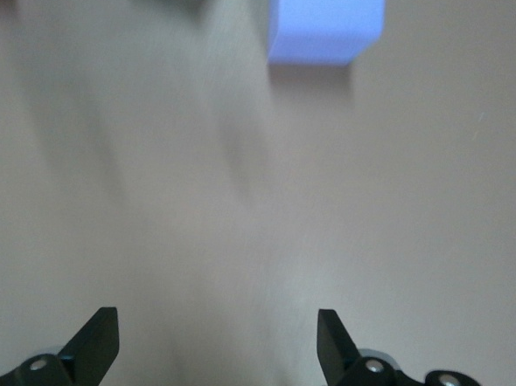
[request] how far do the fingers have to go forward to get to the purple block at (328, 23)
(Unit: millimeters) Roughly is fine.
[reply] ~44 millimetres
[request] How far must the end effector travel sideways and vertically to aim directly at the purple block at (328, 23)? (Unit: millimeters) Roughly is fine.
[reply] Right by 62 millimetres, up by 161 millimetres
